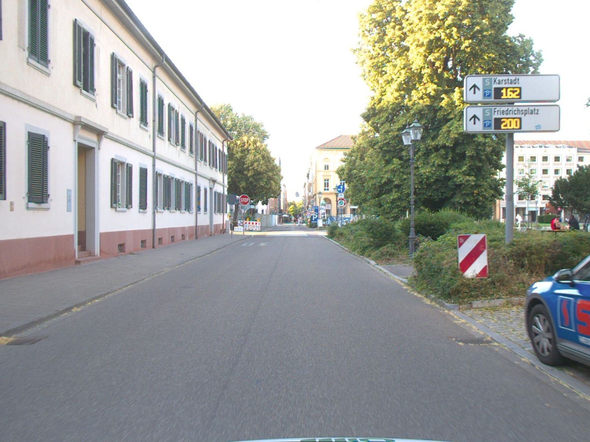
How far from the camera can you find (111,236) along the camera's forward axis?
68.0ft

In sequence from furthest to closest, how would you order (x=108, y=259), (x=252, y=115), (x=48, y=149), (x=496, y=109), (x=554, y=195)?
(x=252, y=115), (x=554, y=195), (x=108, y=259), (x=48, y=149), (x=496, y=109)

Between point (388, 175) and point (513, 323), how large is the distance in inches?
1300

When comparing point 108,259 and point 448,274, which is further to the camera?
point 108,259

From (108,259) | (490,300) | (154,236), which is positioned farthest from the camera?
(154,236)

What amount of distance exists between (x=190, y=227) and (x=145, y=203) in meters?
10.9

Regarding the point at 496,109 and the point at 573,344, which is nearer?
the point at 573,344

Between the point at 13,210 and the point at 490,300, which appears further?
the point at 13,210

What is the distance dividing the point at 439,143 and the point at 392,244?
69.1ft

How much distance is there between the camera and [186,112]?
114 ft

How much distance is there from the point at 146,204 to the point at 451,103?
23926 mm

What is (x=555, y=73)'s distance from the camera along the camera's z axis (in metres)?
10.8

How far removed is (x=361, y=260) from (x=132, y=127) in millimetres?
10097

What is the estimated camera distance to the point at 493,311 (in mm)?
9828

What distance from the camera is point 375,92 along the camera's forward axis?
4964cm

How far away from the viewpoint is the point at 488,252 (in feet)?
34.7

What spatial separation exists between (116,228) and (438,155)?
25767 mm

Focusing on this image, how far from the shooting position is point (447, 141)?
39.9 m

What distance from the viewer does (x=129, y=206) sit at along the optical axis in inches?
898

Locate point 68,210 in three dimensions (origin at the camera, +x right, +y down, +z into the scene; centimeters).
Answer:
(-635, -29, 1691)

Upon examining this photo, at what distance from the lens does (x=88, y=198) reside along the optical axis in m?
19.3

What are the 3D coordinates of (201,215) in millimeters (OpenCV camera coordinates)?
(-6309, -367, 40581)

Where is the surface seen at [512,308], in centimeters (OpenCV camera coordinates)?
(365, 140, 990)
